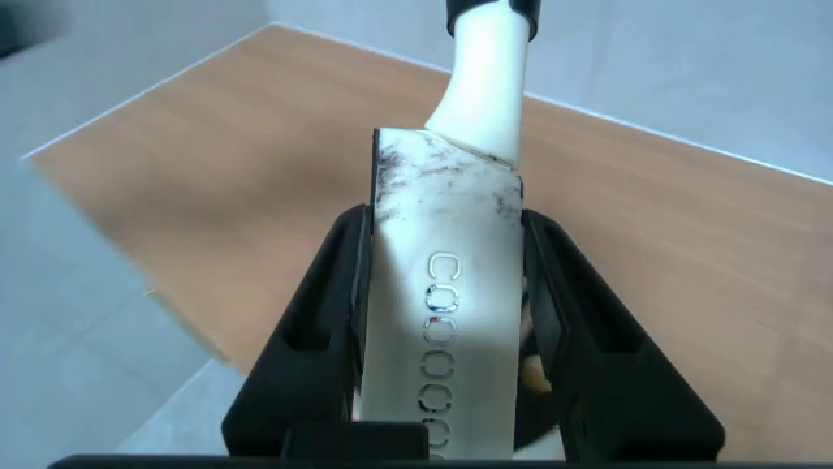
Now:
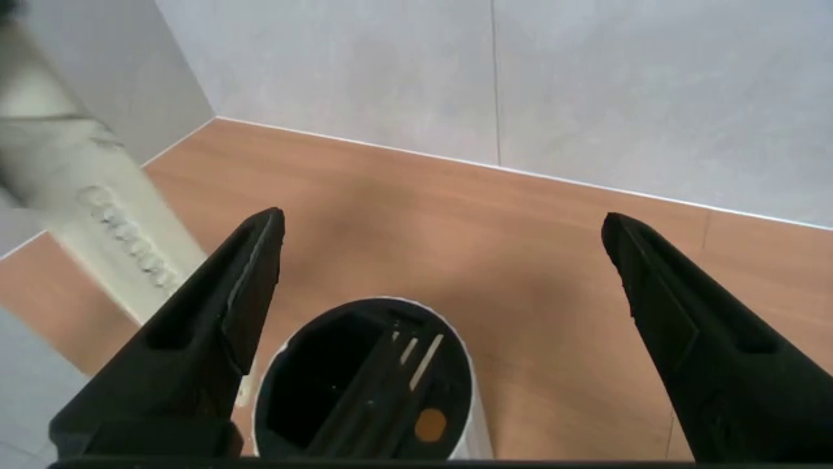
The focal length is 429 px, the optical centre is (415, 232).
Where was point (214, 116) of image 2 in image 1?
[271, 21]
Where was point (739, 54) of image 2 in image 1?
out of view
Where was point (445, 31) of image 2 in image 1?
out of view
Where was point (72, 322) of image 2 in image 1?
[122, 211]
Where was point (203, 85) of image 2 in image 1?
out of view
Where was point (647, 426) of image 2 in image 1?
[730, 406]
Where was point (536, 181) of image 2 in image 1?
[624, 131]
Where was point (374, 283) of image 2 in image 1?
hidden
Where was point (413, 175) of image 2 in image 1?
hidden
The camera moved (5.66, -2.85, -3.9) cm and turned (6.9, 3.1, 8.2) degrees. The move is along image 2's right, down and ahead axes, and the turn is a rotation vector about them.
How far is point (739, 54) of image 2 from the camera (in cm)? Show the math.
Same point in image 1: out of view, so can't triangulate
Depth ≈ 44.4 cm
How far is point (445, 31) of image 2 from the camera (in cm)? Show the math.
Same point in image 1: out of view, so can't triangulate
Depth ≈ 60.3 cm
